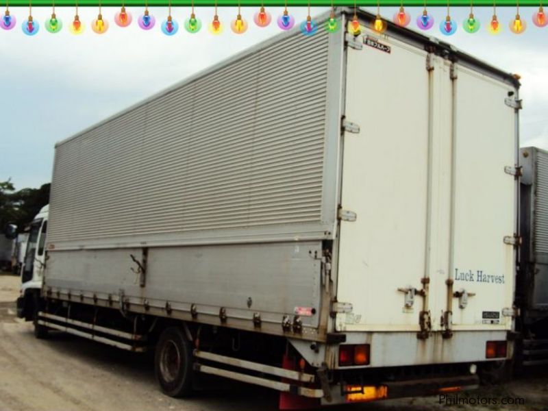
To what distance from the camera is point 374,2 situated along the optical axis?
17.3ft

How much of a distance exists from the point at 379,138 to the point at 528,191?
4.81 metres

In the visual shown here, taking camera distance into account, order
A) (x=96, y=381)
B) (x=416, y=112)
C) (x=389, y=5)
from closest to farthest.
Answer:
(x=389, y=5) → (x=416, y=112) → (x=96, y=381)

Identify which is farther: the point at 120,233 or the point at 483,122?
the point at 120,233

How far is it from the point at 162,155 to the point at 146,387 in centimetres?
315

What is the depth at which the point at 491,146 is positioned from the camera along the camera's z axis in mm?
6918

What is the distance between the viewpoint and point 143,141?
9.07 metres

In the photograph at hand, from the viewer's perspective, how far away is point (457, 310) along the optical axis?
20.7 ft

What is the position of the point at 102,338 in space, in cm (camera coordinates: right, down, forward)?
(-273, 211, 980)

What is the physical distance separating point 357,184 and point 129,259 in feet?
14.4

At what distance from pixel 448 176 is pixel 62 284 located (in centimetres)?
770

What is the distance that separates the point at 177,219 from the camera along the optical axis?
7.82m

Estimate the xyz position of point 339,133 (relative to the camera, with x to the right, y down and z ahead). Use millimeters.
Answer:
(595, -657, 5594)

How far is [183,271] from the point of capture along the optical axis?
24.7 feet

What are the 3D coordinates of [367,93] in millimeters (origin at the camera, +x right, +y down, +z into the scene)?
(896, -1073, 5895)

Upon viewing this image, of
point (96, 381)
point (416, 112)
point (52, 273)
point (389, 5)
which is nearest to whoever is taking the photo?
point (389, 5)

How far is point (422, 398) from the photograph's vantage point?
27.1 ft

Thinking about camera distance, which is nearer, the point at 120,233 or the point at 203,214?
the point at 203,214

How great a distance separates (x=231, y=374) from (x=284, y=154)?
2.36 meters

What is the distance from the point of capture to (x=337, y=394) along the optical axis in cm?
552

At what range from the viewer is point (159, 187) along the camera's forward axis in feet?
27.5

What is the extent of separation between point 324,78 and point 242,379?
311 cm

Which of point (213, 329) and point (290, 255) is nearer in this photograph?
point (290, 255)
